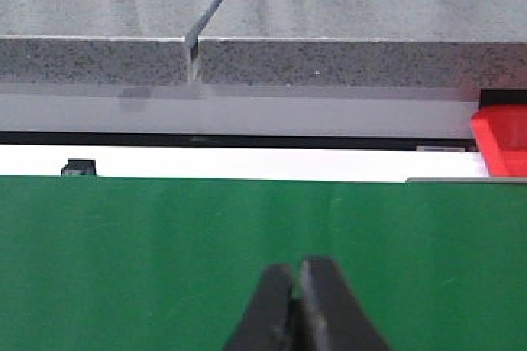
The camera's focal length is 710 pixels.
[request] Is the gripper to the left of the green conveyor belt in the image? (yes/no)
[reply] no
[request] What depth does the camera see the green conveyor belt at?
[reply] The camera is 31.7 centimetres from the green conveyor belt.
